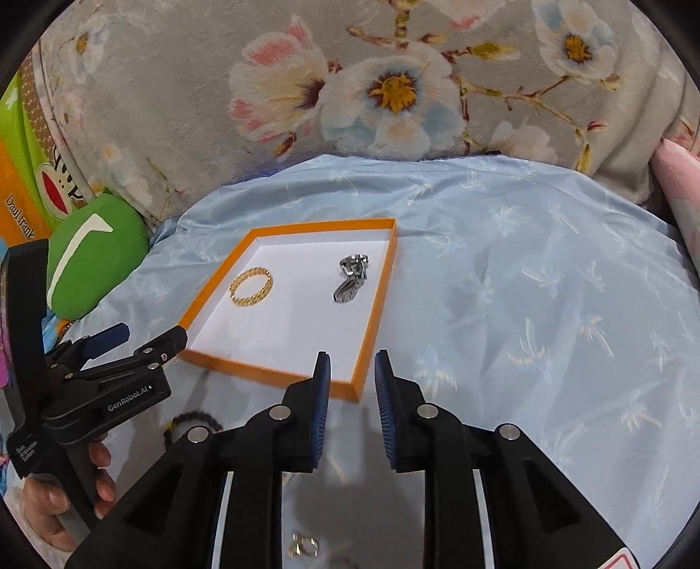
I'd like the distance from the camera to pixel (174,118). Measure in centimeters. ~32.8 cm
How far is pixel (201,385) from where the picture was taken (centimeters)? ~22.5 cm
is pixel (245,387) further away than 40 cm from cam no
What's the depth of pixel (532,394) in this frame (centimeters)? ~15.3 cm
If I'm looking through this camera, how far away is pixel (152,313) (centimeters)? ~33.3 cm
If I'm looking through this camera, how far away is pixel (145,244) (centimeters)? ~50.8 cm
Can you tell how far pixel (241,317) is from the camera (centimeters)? ~28.5 cm
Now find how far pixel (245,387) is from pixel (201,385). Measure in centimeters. ~5.4 cm
